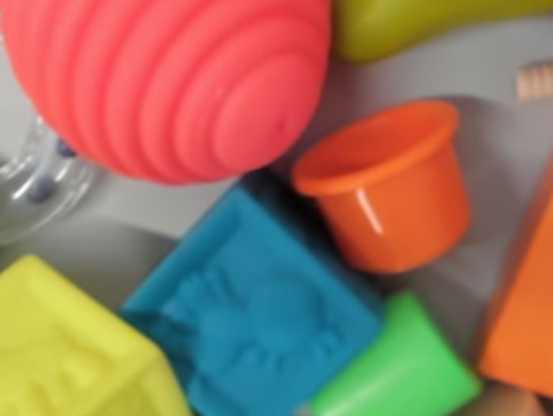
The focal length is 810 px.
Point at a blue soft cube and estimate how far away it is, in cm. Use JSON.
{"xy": [256, 309], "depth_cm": 21.8}
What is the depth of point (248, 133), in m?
0.190
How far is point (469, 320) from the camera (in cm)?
27.1
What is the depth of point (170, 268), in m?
0.214
